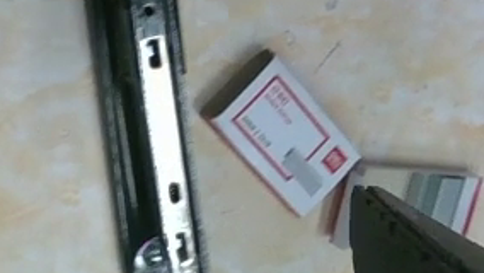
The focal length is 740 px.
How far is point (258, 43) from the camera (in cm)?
30.8
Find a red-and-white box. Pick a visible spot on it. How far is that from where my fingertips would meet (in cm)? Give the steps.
Where the fingertips would meet: at (145, 207), depth: about 14.9 cm
Red-and-white box: at (266, 115), depth: about 30.4 cm
Ahead = object depth - fingertip depth = 30.4 - 14.9 = 15.5 cm
Right of the fingertips: about 5.0 cm
Down from the fingertips: about -1.8 cm
Straight-line distance = sqrt(ahead^2 + right^2 + down^2) = sqrt(15.5^2 + 5.0^2 + (-1.8)^2) = 16.4 cm
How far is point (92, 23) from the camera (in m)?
0.277
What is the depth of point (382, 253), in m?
0.130
